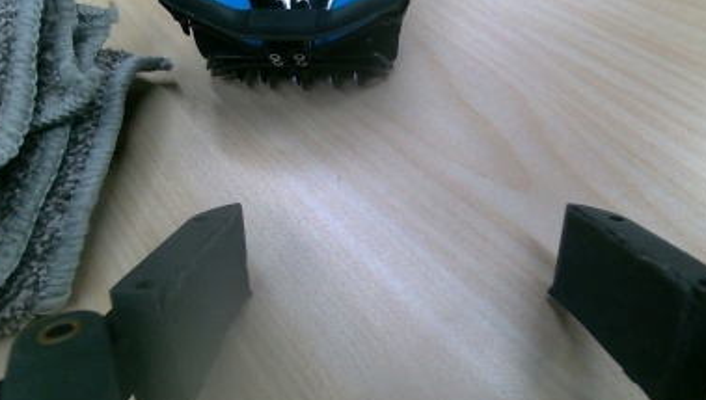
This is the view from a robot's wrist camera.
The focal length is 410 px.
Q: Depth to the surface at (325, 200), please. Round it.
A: 0.12 metres
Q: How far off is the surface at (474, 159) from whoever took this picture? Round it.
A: 0.12 metres
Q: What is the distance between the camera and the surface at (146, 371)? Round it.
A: 0.06 metres
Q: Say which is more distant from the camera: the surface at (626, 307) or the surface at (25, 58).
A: the surface at (25, 58)
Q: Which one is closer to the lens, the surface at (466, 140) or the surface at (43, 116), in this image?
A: the surface at (43, 116)
